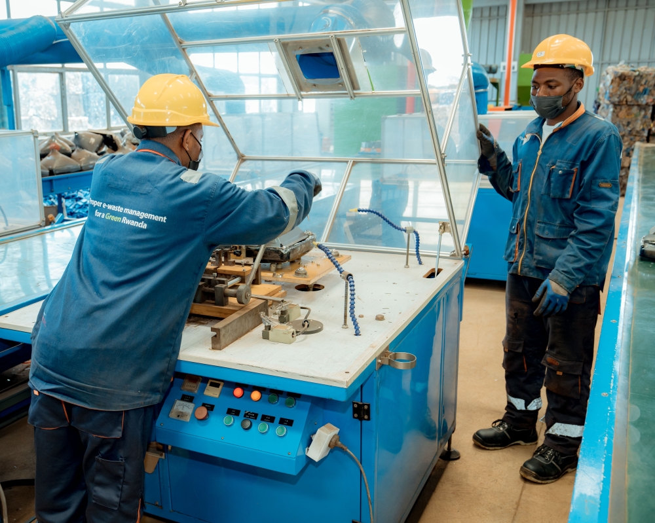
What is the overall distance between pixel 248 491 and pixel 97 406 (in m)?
0.56

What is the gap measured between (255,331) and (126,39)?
4.13ft

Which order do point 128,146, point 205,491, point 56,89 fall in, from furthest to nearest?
point 56,89, point 128,146, point 205,491

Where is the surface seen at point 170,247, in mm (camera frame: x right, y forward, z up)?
(-370, 1349, 34)

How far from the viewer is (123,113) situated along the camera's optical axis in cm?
228

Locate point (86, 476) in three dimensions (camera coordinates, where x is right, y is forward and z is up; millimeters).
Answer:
(-613, 1453, -545)

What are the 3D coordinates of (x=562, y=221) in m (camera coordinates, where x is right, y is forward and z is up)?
(0.83, 2.04, 0.14)

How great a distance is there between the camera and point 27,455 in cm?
242

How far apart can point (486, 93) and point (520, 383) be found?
3.21 meters

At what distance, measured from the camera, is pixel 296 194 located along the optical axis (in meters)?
1.55

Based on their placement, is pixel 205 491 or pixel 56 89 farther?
pixel 56 89

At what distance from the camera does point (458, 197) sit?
2303 mm

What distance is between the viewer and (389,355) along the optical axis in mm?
1495

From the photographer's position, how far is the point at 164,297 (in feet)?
4.45

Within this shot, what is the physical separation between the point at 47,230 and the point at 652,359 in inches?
100

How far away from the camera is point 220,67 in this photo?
2.31 m

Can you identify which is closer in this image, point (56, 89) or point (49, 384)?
point (49, 384)

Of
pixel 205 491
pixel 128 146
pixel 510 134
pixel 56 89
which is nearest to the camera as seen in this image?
pixel 205 491

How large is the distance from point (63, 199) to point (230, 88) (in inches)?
134

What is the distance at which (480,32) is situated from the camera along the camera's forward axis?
13.0m

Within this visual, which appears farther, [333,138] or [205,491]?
[333,138]

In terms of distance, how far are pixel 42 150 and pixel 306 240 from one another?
3.71 metres

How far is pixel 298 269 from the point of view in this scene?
1.89m
